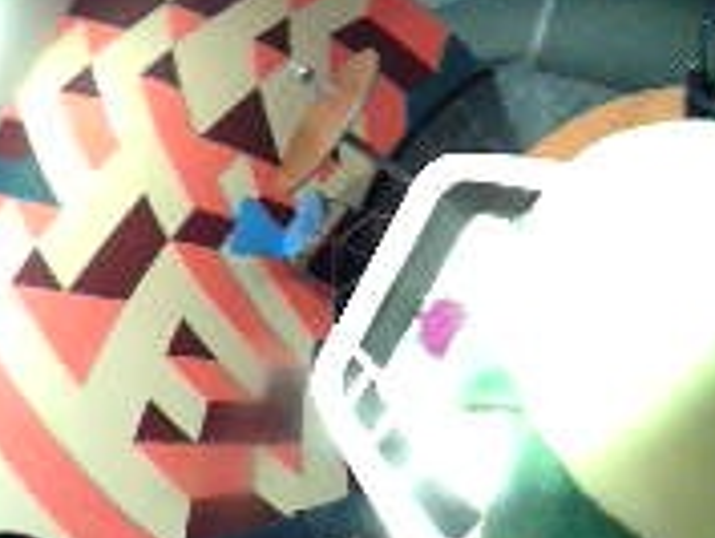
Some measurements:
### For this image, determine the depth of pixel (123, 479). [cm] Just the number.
83

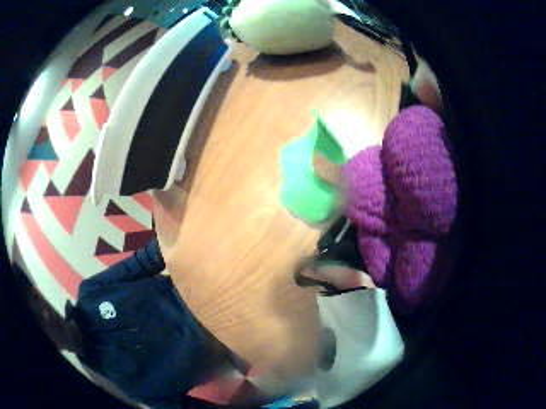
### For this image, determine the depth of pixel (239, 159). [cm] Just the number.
15

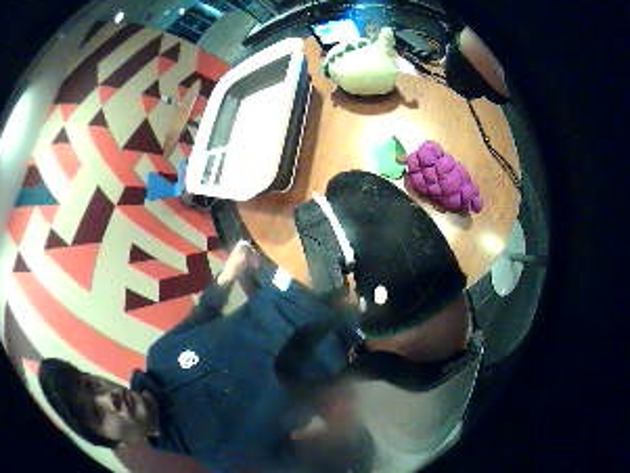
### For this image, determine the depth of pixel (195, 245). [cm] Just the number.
164

